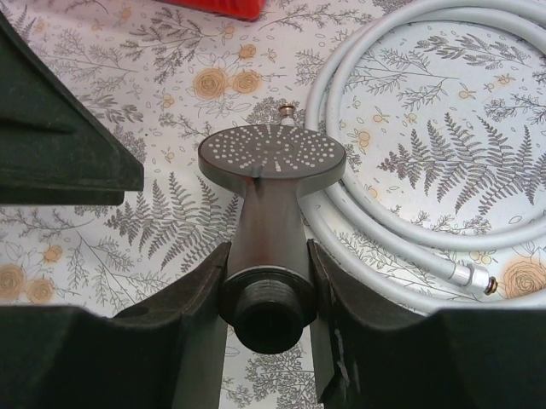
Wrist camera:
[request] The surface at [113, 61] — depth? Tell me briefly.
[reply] Around 39.8 cm.
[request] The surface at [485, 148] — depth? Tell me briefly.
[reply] Around 31.8 cm.
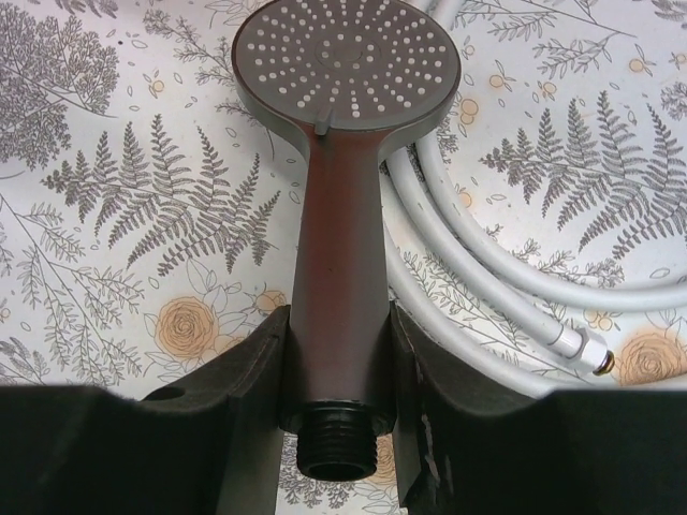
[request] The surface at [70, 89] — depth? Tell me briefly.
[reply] Around 27.8 cm.
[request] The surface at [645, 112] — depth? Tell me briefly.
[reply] Around 26.2 cm.
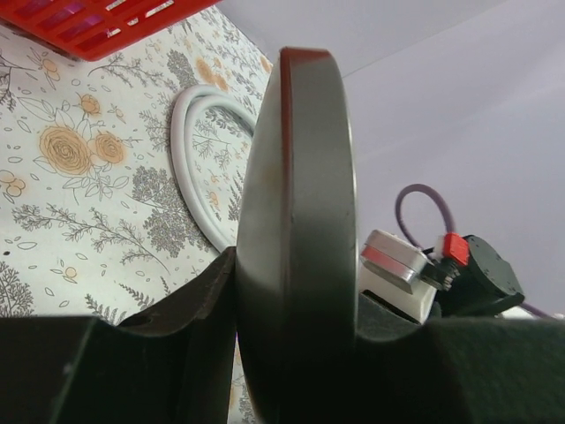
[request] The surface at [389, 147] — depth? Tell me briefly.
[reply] Around 90.3 cm.
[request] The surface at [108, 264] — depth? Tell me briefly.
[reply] Around 25.9 cm.
